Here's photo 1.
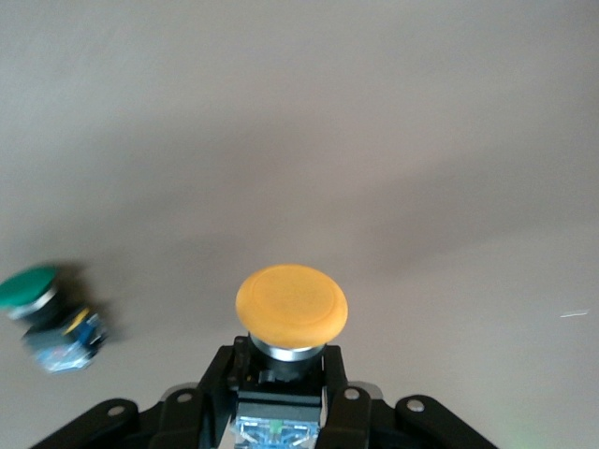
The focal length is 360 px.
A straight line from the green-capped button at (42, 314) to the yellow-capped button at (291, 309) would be 8.7in long.
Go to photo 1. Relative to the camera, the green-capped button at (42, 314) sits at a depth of 9.8in.
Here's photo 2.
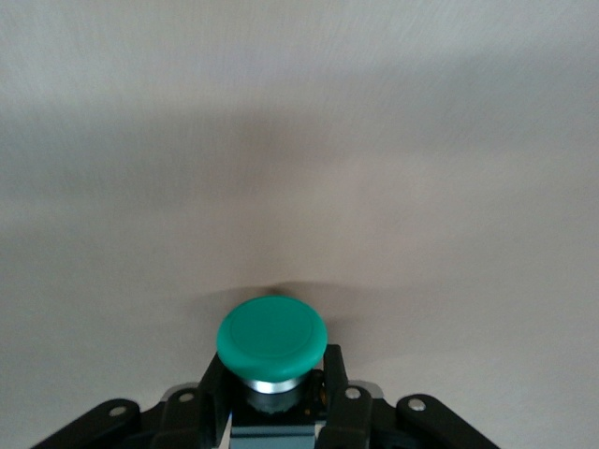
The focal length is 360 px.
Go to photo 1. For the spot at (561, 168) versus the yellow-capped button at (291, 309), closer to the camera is the yellow-capped button at (291, 309).
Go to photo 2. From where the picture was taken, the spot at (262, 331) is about 5.5in away.
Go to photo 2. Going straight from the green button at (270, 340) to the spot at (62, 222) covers 3.6in.
